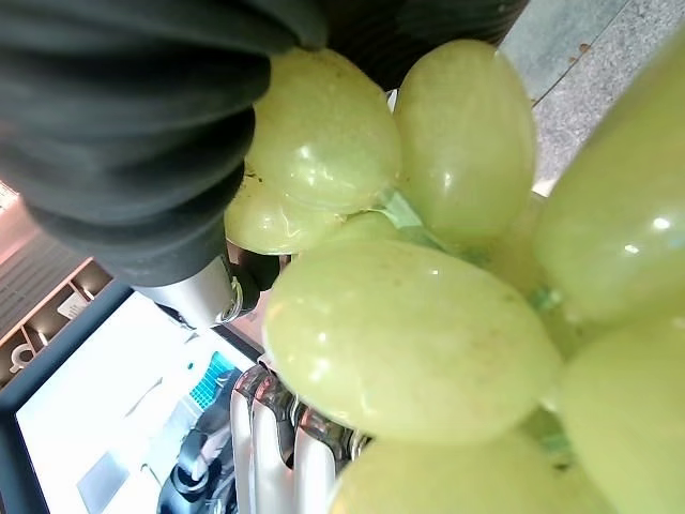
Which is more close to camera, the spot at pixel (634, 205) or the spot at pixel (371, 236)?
spot at pixel (634, 205)
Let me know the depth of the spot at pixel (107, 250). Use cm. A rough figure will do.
7
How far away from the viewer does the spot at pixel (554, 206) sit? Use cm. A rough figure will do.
6
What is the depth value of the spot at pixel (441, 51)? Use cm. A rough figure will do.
6
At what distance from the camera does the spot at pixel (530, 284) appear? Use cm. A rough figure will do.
6
